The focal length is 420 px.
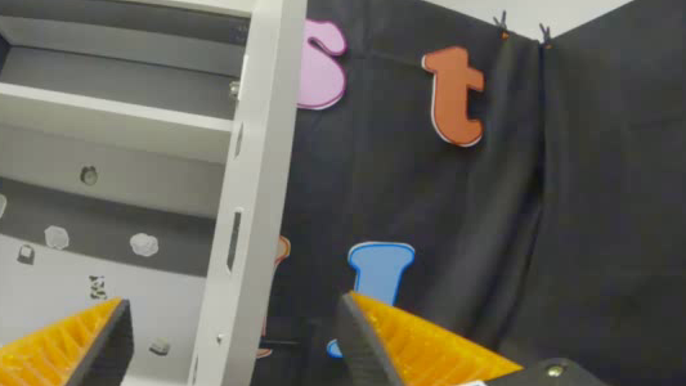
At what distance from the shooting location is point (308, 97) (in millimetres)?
840

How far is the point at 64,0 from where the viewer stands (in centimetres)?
39.7

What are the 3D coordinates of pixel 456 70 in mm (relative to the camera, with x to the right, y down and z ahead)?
(289, -320, 942)

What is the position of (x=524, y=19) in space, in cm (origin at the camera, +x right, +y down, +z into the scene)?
(61.7, -57.3, 112.9)

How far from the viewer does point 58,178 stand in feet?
2.005

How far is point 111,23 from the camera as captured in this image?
471 mm

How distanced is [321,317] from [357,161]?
386 millimetres

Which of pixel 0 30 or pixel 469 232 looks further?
pixel 469 232

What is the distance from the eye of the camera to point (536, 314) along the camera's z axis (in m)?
0.895

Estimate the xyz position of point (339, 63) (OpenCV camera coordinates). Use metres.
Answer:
(0.000, -0.319, 0.868)

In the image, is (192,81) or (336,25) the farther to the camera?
(336,25)

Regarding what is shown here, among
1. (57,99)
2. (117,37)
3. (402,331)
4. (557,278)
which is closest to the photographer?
(402,331)

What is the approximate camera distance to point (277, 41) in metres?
0.224

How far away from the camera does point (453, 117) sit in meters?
0.926

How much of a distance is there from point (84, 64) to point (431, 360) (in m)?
0.771

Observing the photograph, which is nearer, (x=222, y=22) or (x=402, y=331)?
(x=402, y=331)

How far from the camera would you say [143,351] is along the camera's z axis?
2.192ft

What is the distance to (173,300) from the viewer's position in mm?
691

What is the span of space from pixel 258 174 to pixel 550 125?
96.2 cm

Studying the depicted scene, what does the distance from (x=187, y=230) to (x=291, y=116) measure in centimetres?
55.5

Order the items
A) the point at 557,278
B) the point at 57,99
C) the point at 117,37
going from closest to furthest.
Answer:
the point at 57,99
the point at 117,37
the point at 557,278

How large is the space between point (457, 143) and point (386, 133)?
6.95 inches

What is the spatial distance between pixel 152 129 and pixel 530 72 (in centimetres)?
95.3
